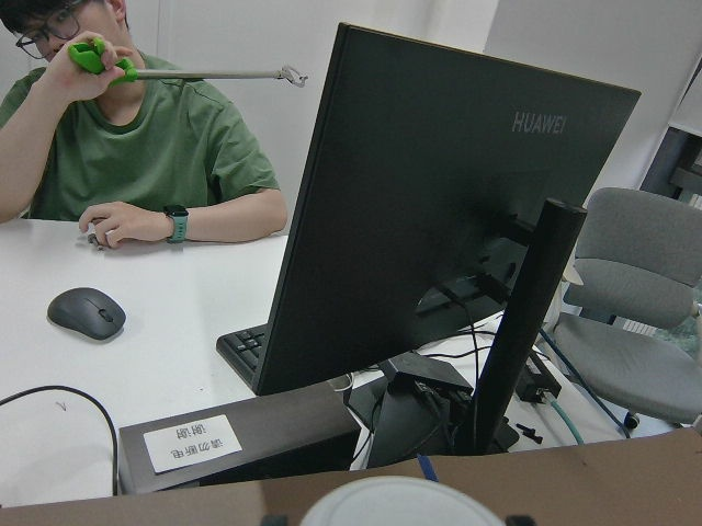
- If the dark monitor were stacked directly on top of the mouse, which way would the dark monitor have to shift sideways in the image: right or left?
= left
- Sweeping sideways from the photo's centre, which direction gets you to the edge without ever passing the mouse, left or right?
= right
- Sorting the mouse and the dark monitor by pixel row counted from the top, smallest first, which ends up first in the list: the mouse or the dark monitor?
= the dark monitor
